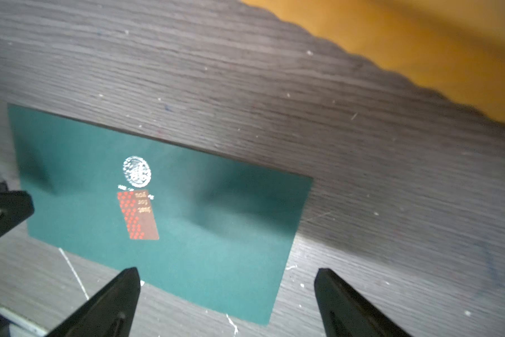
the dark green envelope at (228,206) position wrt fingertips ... Left by 0.4cm, then up by 1.4cm, then forward by 3.6cm.
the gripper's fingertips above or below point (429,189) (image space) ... Below.
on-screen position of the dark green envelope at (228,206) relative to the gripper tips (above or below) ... Above.
